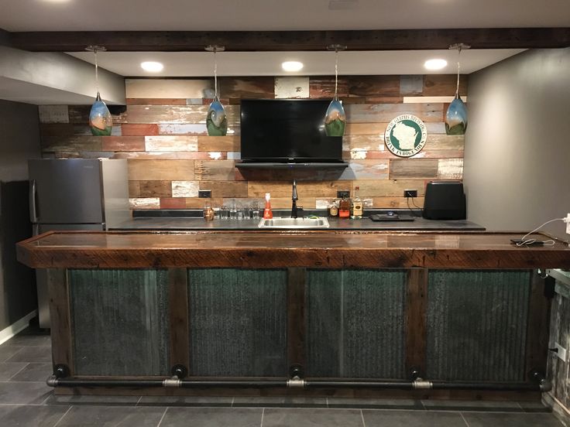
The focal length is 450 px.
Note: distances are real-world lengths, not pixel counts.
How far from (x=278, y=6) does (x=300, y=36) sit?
1.85 feet

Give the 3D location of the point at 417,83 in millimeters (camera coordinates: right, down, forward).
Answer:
(1451, -1426, 4898)

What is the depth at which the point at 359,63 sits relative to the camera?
4.16m

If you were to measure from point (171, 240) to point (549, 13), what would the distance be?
2.79m

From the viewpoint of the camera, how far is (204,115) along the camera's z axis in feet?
16.4

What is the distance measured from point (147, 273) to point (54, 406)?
107 cm

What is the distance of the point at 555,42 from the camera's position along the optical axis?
3.04 meters

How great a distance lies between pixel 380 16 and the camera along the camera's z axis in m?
2.79

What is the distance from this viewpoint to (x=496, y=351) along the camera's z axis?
2863 millimetres

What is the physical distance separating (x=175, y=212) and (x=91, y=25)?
8.24ft

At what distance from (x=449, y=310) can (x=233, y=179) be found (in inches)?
116

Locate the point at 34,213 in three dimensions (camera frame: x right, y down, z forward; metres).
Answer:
(-2.36, 0.00, 4.23)

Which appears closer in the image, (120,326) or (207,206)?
(120,326)

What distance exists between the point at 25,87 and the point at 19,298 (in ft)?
6.95

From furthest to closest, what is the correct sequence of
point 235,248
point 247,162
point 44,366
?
point 247,162
point 44,366
point 235,248

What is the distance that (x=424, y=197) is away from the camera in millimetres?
5086

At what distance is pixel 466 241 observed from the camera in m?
2.95

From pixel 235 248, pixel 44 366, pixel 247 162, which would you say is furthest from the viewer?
pixel 247 162

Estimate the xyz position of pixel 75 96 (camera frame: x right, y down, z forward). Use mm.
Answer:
(-1900, -1064, 4066)

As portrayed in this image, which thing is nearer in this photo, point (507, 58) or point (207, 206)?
point (507, 58)

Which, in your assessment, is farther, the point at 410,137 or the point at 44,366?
the point at 410,137

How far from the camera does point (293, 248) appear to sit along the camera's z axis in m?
2.75

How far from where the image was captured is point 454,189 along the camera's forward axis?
4891 mm
